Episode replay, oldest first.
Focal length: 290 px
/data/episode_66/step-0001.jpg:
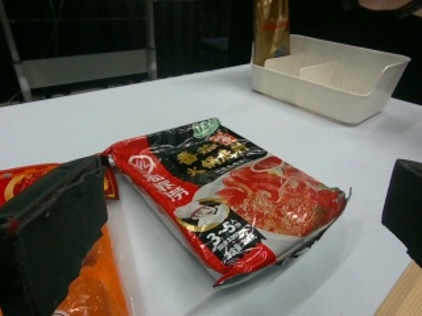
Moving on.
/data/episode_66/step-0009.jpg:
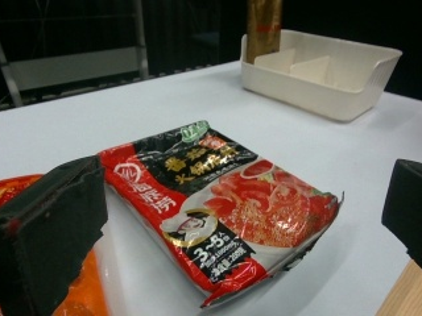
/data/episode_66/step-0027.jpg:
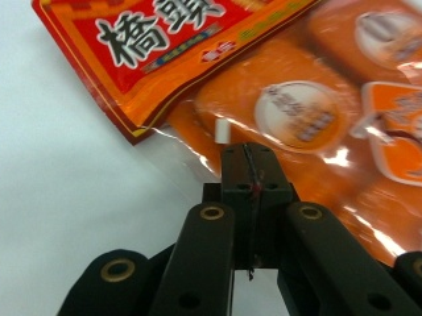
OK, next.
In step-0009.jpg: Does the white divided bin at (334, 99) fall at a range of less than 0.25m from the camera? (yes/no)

No

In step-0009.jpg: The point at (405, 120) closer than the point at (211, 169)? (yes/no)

No

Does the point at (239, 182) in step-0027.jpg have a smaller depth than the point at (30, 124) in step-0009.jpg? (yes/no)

Yes

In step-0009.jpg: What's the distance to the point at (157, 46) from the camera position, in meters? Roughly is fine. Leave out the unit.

2.40

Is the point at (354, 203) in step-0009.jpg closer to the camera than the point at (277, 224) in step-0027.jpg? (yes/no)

No

